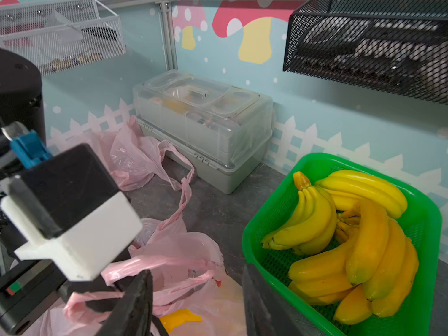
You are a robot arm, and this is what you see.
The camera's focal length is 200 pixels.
Please give the horizontal and the vertical move that line up the jaws with the green basket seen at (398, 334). -> 29.5 centimetres to the right and 24.0 centimetres down, then it's aligned.
What's the spacing between the jaw tips and the yellow banana seen at (372, 238)? -> It measures 36.9 centimetres.
How far is it, along the gripper's heading, from the fingertips to the green basket? -> Approx. 10.2 centimetres.
